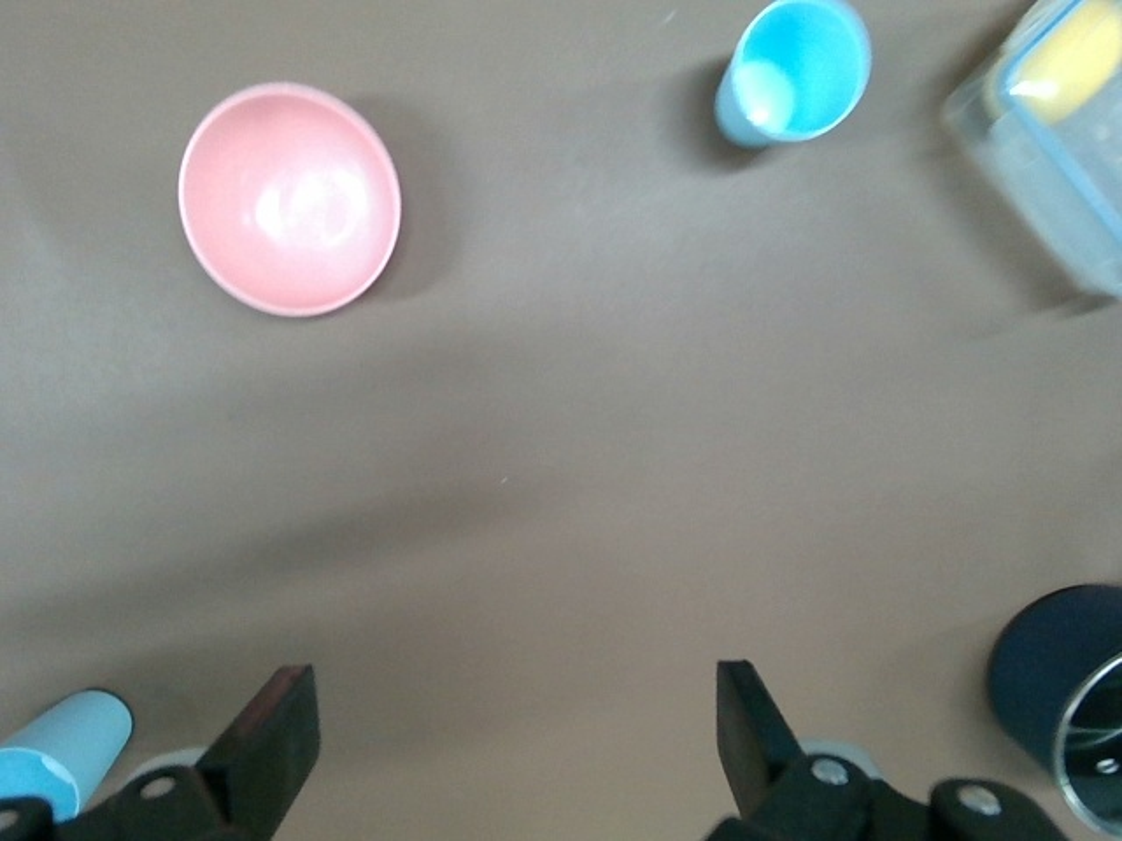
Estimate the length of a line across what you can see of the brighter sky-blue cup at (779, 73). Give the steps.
Actual size ≈ 8.1 cm
Endpoints: (724, 73), (868, 73)
Size in pixels = 868 - 724 = 144 px
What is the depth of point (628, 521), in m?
0.521
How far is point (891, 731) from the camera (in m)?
0.570
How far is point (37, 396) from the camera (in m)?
0.486
